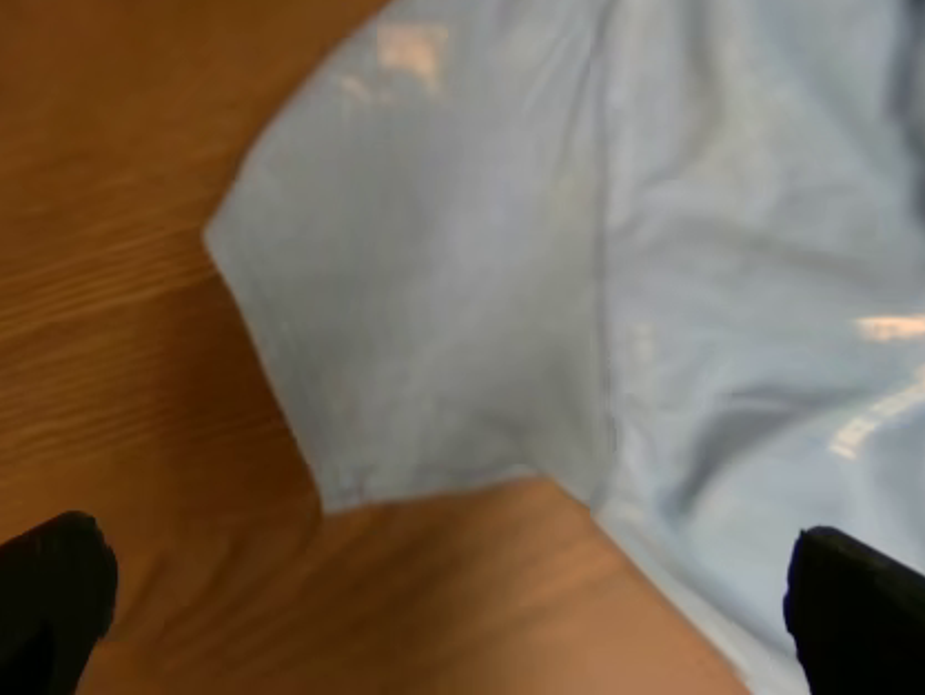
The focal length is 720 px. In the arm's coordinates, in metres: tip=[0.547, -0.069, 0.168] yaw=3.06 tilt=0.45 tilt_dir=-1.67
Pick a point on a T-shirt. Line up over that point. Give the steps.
T-shirt: at (682, 238)
Where the gripper would land: (444, 389)
Offset right in the image ≈ 0.086 m
Offset up in the image ≈ 0.055 m
Image right, in the arm's axes = (cos(yaw), sin(yaw)) = (cos(3.06), sin(3.06)) = (-0.997, 0.082)
Image up, in the arm's axes = (-sin(yaw), cos(yaw)) = (-0.082, -0.997)
Move = offset right × image right + offset up × image up = 0.086 × (-0.997, 0.082) + 0.055 × (-0.082, -0.997) = (-0.090, -0.048) m
Target = tip + move = (0.547, -0.069) + (-0.090, -0.048) = (0.457, -0.117) m
Length of the move = √((-0.090)² + (-0.048)²) = 0.102 m
Lined up before moving (within 0.02 m)? 0.102 ≥ 0.02, so no
